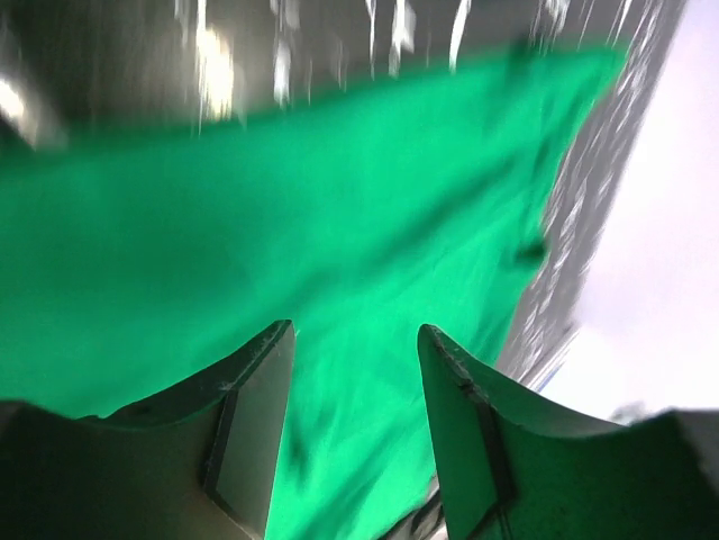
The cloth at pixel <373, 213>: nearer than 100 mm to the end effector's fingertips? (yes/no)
Yes.
